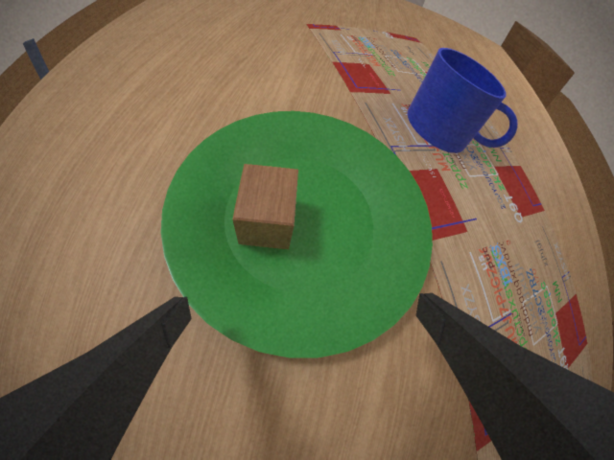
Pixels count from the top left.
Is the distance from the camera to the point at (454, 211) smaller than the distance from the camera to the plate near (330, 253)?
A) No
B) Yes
A

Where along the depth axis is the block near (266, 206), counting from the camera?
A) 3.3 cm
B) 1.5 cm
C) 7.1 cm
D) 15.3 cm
D

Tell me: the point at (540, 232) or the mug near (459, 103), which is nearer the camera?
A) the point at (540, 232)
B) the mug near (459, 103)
B

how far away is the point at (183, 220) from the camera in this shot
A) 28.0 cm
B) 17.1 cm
B

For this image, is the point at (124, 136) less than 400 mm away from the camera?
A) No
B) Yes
B

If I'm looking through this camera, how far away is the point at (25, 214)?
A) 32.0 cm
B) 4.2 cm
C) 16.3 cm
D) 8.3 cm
C

